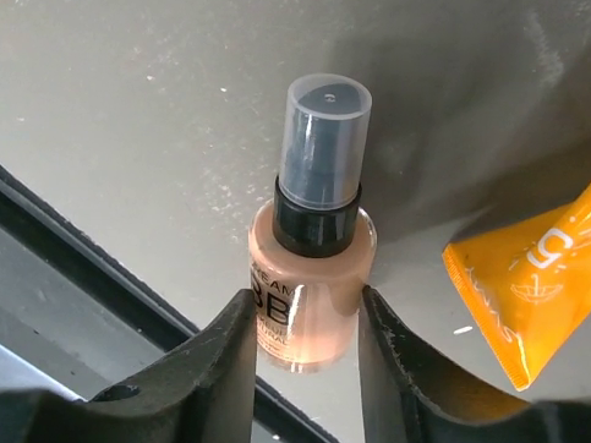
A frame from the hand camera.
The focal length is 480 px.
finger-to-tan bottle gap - 1.3 inches
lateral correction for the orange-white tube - right
